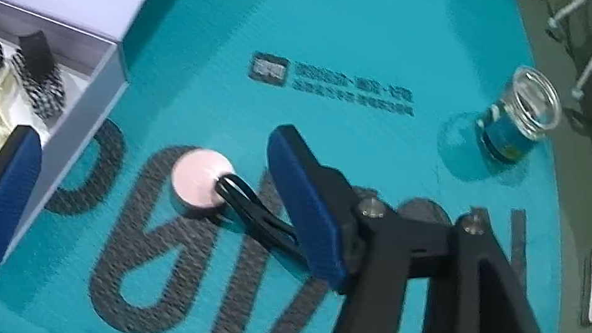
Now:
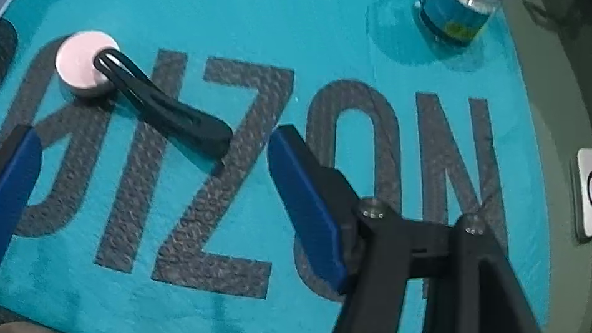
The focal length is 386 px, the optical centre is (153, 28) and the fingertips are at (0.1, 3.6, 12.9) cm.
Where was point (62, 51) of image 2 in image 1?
[178, 167]
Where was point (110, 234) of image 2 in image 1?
out of view
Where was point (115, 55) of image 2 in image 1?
[233, 179]
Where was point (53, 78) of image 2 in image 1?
[164, 188]
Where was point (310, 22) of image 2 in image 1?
[392, 143]
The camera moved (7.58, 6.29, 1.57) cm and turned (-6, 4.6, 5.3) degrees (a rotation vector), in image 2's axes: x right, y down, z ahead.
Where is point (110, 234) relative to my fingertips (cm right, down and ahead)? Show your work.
In image 1: out of view, so can't triangulate
Depth ≈ 22.6 cm
Right of the camera ≈ -2.8 cm
Down from the camera ≈ 13.5 cm
From the fingertips = (right, down, depth) - fingertips = (-2.8, 13.5, 22.6) - (0.1, 3.6, 12.9) = (-2.9, 9.9, 9.7) cm
If I closed now, would that point be between the fingertips? no
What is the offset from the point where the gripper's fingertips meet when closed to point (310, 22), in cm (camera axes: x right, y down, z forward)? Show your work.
In image 1: (392, 143)
Lens distortion: too large to triangulate
Depth ≈ 32.0 cm
Right of the camera ≈ 13.8 cm
Down from the camera ≈ -0.5 cm
From the fingertips = (right, down, depth) - fingertips = (13.8, -0.5, 32.0) - (0.1, 3.6, 12.9) = (13.7, -4.1, 19.1) cm
If I closed now, would that point be between the fingertips? no
